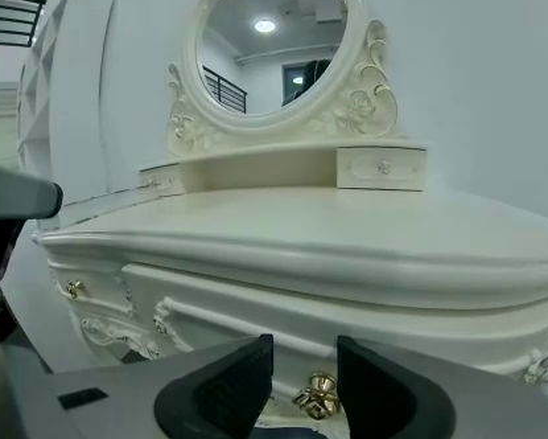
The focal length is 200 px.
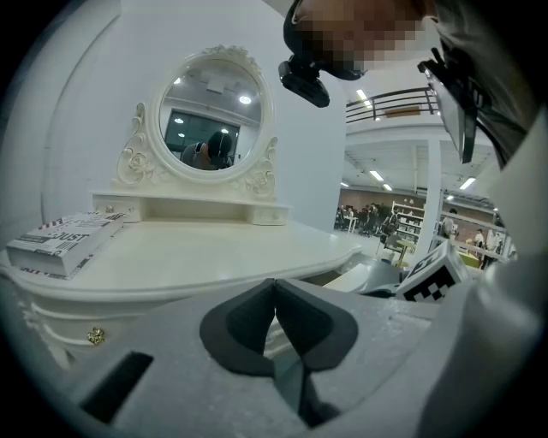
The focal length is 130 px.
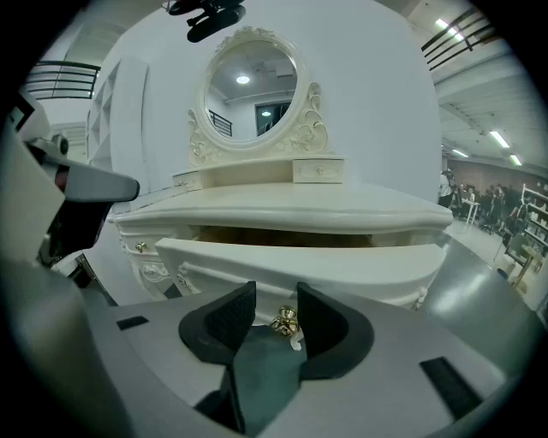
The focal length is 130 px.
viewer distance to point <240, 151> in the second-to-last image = 55.5 centimeters.
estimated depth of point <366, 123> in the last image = 41.1 centimeters.
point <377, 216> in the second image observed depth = 465.5 centimeters.
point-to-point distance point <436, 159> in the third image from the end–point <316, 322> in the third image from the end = 51.8 centimeters.
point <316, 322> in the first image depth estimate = 9.1 centimeters.
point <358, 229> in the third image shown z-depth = 12.8 centimeters.
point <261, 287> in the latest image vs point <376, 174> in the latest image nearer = Point <261, 287> in the latest image.
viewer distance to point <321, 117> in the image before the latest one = 76.8 centimeters.
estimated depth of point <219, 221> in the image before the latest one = 46.9 centimeters.
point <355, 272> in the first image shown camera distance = 8.0 centimeters.
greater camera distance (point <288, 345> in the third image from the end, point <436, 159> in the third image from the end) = Point <436, 159> in the third image from the end.
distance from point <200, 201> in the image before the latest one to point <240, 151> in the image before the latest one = 32.0 centimeters.
